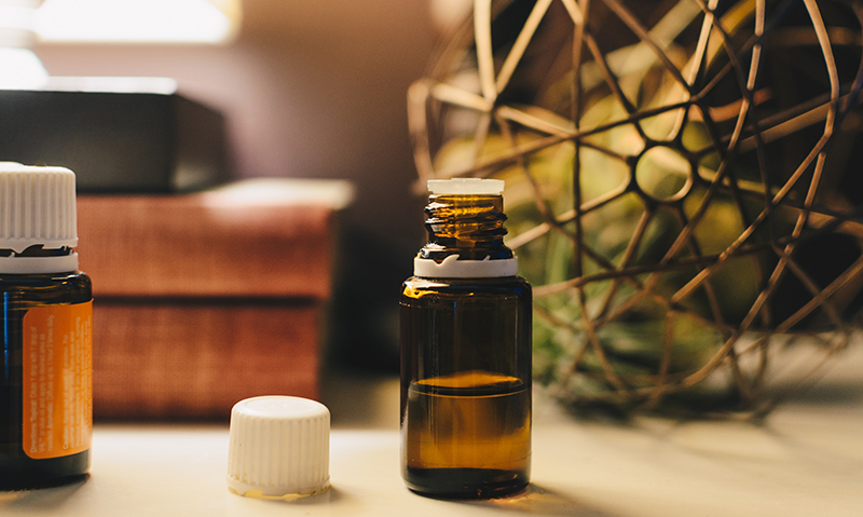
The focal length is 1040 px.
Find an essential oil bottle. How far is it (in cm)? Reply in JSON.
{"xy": [465, 350], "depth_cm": 22.3}
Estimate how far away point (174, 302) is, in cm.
28.3
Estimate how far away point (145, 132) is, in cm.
28.6
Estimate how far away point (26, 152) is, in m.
0.284
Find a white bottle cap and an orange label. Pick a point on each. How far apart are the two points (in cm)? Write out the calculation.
White bottle cap: pixel (278, 447), depth ≈ 22.2 cm
Orange label: pixel (57, 380), depth ≈ 22.6 cm
Difference in the image plane ≈ 5.0 cm
Depth difference = 22.6 - 22.2 = 0.4 cm
Straight-line distance = sqrt(difference in the image plane^2 + depth difference^2) = sqrt(5.0^2 + 0.4^2) = 5.0 cm
